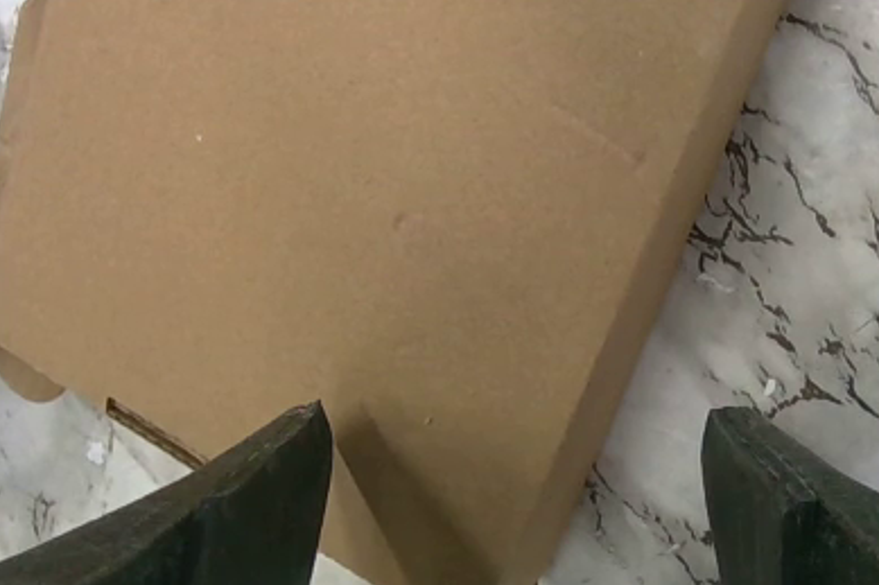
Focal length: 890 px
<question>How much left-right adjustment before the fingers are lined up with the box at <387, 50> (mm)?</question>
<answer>20 millimeters left</answer>
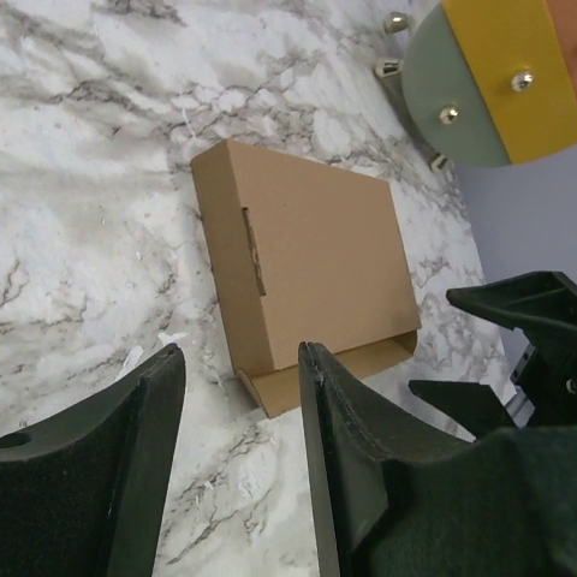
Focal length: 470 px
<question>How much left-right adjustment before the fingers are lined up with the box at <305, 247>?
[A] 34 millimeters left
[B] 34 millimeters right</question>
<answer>B</answer>
